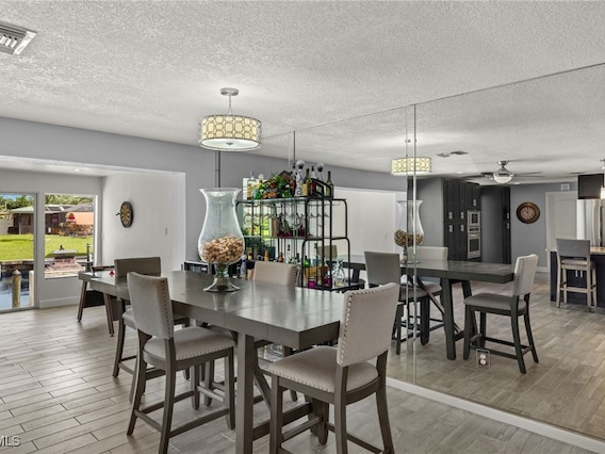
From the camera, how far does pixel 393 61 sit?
8.30 feet

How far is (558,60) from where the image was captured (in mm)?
2491

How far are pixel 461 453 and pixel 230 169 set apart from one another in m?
4.08

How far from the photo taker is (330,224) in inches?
155

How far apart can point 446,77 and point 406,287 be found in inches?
65.9

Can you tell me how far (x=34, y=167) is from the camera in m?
6.01

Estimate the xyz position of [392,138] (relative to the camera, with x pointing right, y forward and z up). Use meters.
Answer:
(0.79, 3.65, 0.79)

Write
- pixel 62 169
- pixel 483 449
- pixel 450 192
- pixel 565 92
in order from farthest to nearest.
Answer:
pixel 62 169
pixel 450 192
pixel 565 92
pixel 483 449

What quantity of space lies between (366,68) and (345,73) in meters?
0.15

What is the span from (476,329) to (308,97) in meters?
2.24

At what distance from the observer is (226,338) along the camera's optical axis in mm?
2535

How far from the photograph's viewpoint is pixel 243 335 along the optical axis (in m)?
2.10

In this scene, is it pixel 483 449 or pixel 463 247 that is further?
pixel 463 247

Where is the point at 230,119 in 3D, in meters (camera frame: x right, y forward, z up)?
(-0.50, 2.85, 0.75)

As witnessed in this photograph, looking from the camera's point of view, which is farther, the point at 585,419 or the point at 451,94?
the point at 451,94

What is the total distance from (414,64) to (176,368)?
90.6 inches

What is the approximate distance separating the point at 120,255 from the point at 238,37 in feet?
20.0

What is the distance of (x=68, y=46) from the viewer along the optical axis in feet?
7.43

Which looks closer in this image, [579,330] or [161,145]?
[579,330]

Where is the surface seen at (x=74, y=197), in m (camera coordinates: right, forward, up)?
(-4.14, 7.29, 0.53)

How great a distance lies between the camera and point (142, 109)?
11.6ft

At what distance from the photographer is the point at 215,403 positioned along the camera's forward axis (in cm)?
298

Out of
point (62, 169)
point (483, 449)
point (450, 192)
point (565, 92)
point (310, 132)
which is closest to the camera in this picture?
point (483, 449)
